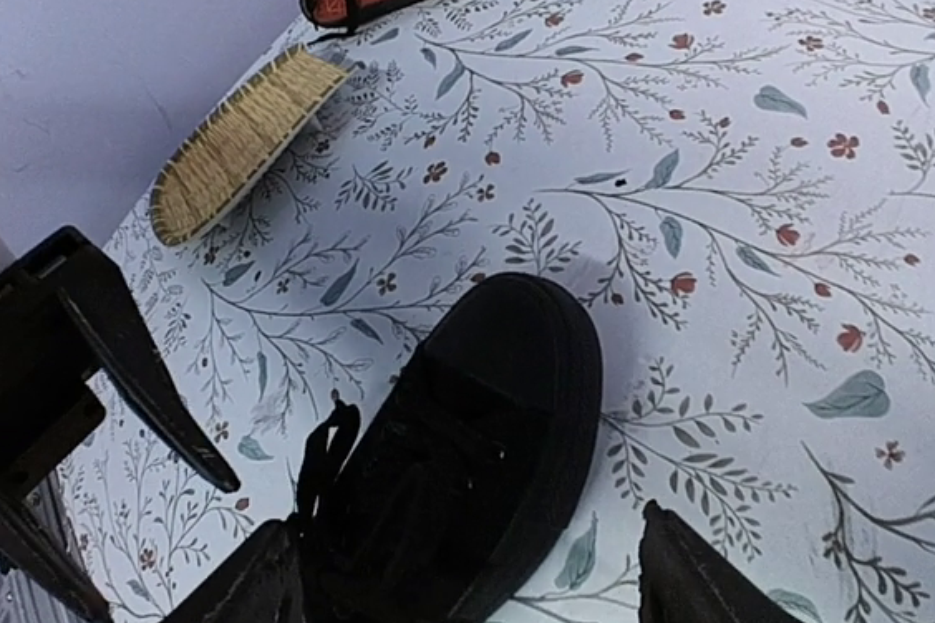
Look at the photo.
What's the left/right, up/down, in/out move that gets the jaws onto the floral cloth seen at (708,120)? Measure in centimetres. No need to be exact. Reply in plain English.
Relative to the jaws and in their own frame, the floral cloth seen at (708,120) is 13 centimeters right, 4 centimeters up and 22 centimeters forward.
